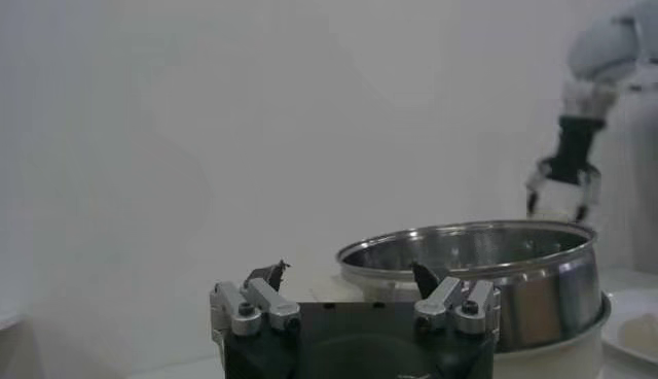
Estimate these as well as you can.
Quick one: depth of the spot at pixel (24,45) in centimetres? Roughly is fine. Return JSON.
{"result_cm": 63}
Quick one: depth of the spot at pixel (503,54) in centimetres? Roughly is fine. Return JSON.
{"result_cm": 77}
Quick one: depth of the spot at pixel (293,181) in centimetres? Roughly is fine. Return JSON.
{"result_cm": 72}
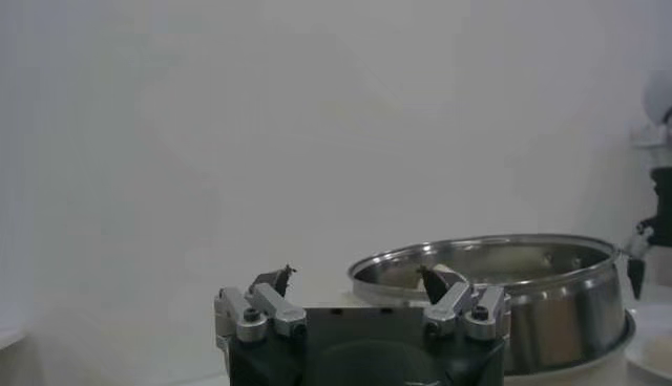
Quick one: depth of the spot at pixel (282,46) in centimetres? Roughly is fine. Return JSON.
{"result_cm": 70}
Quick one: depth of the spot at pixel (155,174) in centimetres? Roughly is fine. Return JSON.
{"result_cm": 68}
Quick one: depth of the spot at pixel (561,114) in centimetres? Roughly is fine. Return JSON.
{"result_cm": 79}
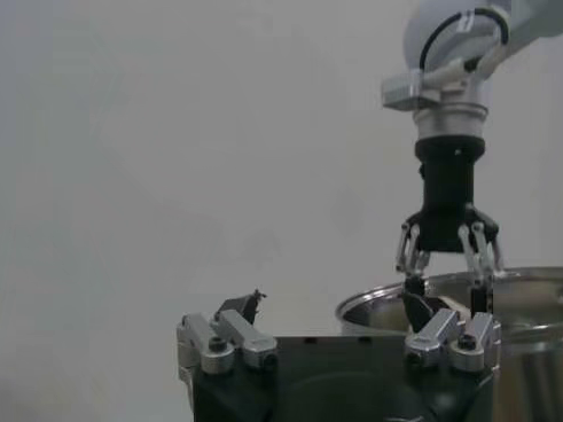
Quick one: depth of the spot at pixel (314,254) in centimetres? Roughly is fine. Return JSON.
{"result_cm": 71}
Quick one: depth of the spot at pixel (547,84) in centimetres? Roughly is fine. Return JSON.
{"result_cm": 72}
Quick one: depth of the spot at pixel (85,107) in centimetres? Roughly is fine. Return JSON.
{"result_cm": 70}
